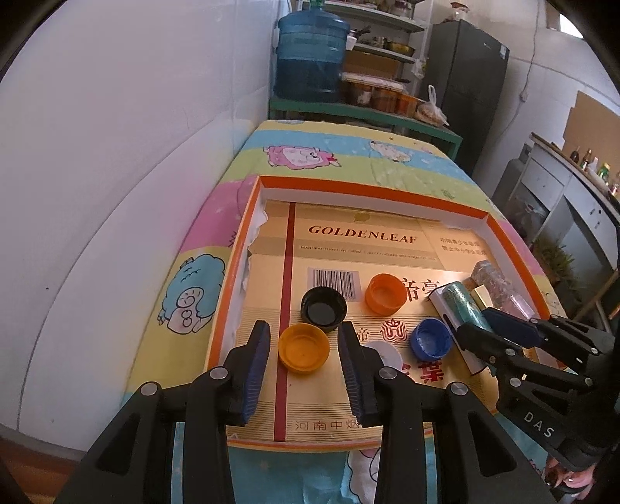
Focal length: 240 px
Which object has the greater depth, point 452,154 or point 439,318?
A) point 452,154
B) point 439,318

A

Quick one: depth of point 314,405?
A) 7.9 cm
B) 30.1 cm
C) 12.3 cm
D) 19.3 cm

C

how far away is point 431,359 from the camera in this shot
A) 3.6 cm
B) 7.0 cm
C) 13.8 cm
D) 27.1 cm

C

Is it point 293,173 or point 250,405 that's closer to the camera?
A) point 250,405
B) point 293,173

A

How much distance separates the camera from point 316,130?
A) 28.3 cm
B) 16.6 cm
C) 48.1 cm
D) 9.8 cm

C

